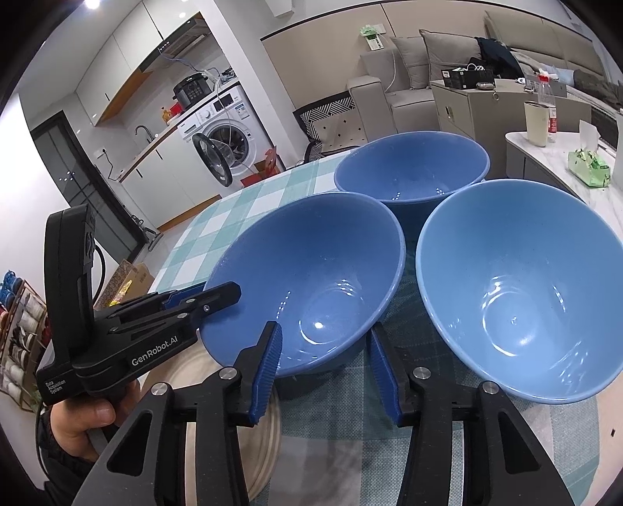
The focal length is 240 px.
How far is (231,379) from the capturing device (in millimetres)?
73

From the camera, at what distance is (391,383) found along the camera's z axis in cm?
7.5

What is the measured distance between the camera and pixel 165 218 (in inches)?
86.92

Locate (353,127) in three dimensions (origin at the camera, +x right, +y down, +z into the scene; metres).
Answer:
(0.272, -1.259, 1.847)

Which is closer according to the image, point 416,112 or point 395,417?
point 395,417

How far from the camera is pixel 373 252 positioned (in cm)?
18.1

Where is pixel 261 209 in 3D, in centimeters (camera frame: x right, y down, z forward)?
(-12.5, -12.0, 46.4)

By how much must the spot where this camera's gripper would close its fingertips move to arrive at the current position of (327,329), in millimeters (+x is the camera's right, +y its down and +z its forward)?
(3, 13, 64)

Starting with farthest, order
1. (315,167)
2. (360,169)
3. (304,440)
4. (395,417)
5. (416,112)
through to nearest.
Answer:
(416,112) > (315,167) > (360,169) > (304,440) > (395,417)

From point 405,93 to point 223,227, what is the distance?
5.038 ft

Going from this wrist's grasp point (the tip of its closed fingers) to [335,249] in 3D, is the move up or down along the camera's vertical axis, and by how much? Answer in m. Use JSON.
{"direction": "up", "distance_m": 0.054}

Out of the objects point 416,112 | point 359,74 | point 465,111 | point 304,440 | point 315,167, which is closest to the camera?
point 304,440

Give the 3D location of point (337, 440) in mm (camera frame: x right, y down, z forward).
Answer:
(11, 132, 150)

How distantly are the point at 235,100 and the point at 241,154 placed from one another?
431mm

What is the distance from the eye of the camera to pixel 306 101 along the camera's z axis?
1709 millimetres

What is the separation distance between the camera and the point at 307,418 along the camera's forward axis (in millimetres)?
171

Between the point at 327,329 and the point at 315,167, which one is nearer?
the point at 327,329

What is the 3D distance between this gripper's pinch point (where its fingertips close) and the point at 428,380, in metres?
0.068

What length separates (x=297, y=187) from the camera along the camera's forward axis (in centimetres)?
46.4

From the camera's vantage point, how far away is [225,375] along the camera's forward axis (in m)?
0.074

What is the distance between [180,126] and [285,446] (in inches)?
79.92

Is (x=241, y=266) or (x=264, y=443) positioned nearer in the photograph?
(x=264, y=443)

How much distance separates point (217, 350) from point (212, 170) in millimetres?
1836

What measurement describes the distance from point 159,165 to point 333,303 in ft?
7.740

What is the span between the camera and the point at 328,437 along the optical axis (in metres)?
0.154

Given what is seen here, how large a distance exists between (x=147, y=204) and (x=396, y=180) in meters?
2.767

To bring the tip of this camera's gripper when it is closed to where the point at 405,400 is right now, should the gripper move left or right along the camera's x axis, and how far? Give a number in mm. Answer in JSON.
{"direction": "right", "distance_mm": 26}
